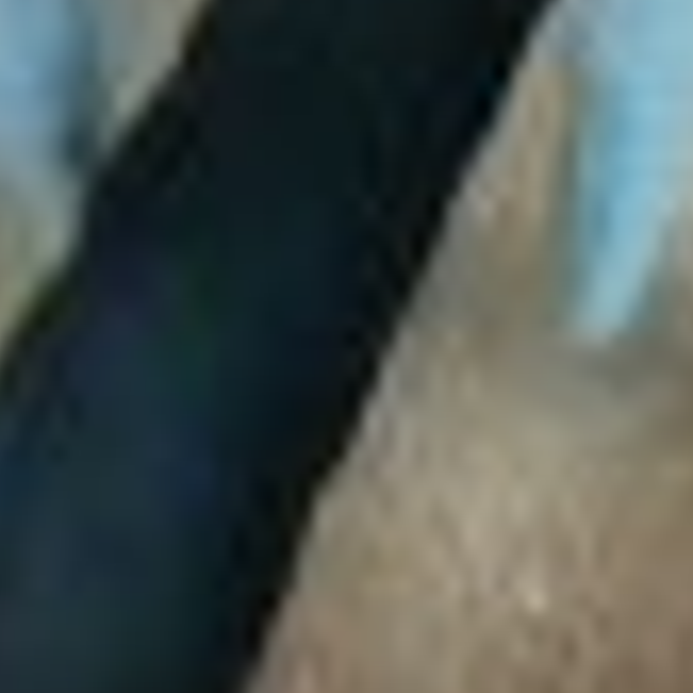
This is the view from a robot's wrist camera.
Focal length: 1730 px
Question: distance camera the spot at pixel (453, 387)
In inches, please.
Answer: Around 12.3 in

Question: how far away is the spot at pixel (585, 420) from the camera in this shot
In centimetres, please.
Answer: Around 30.4 cm

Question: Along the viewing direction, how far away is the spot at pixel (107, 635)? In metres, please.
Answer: Around 0.144 m

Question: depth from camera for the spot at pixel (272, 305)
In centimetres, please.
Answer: Around 15.3 cm

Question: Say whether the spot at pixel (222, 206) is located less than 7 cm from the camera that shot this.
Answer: No

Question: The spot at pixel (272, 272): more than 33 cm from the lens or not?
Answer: No

